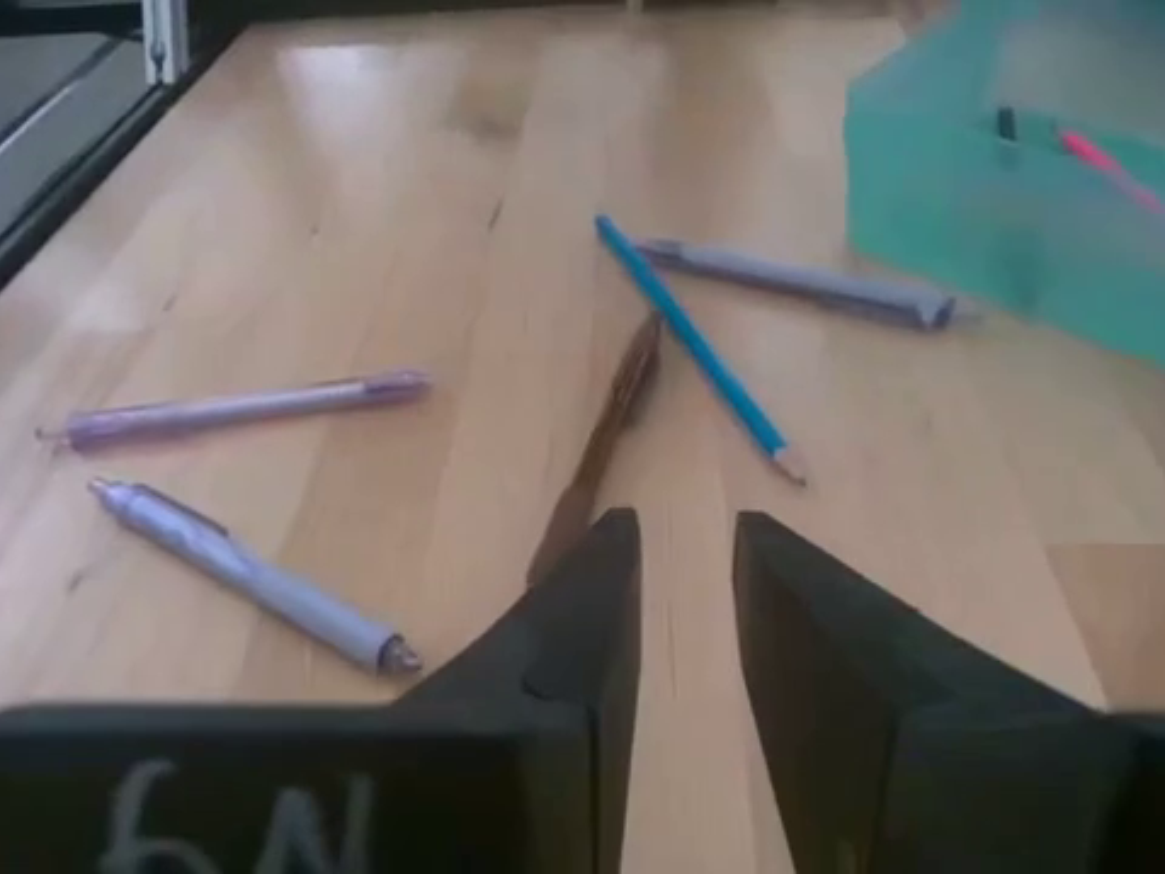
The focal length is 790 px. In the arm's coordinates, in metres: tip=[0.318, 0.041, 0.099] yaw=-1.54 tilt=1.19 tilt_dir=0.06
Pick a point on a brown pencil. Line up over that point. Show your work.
Brown pencil: pixel (641, 360)
Going straight down, the gripper lands at: (688, 857)
Error right in the picture ≈ -0.007 m
Error up in the picture ≈ 0.171 m
Picture right, in the arm's axes = (cos(yaw), sin(yaw)) = (cos(-1.54), sin(-1.54)) = (0.031, -1.000)
Picture up, in the arm's axes = (-sin(yaw), cos(yaw)) = (1.000, 0.031)
Move = error right × picture right + error up × picture up = -0.007 × (0.031, -1.000) + 0.171 × (1.000, 0.031) = (0.171, 0.012) m
New position = tip + move = (0.318, 0.041) + (0.171, 0.012) = (0.489, 0.053) m
Distance to move = √(0.171² + 0.012²) = 0.171 m
Lined up before the move (within 0.02 m)? 0.171 ≥ 0.02, so no
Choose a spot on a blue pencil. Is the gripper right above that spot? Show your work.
Blue pencil: pixel (620, 243)
Going straight down, the gripper lands at: (688, 857)
Error right in the picture ≈ -0.014 m
Error up in the picture ≈ 0.250 m
Picture right, in the arm's axes = (cos(yaw), sin(yaw)) = (cos(-1.54), sin(-1.54)) = (0.031, -1.000)
Picture up, in the arm's axes = (-sin(yaw), cos(yaw)) = (1.000, 0.031)
Move = error right × picture right + error up × picture up = -0.014 × (0.031, -1.000) + 0.250 × (1.000, 0.031) = (0.250, 0.022) m
New position = tip + move = (0.318, 0.041) + (0.250, 0.022) = (0.568, 0.063) m
Distance to move = √(0.250² + 0.022²) = 0.251 m
Lined up (within 0.02 m)? 0.251 ≥ 0.02, so no
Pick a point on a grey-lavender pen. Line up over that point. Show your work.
Grey-lavender pen: pixel (95, 428)
Going straight down, the gripper lands at: (688, 857)
Error right in the picture ≈ -0.208 m
Error up in the picture ≈ 0.143 m
Picture right, in the arm's axes = (cos(yaw), sin(yaw)) = (cos(-1.54), sin(-1.54)) = (0.031, -1.000)
Picture up, in the arm's axes = (-sin(yaw), cos(yaw)) = (1.000, 0.031)
Move = error right × picture right + error up × picture up = -0.208 × (0.031, -1.000) + 0.143 × (1.000, 0.031) = (0.137, 0.212) m
New position = tip + move = (0.318, 0.041) + (0.137, 0.212) = (0.455, 0.253) m
Distance to move = √(0.137² + 0.212²) = 0.252 m
Lined up before the move (within 0.02 m)? 0.252 ≥ 0.02, so no
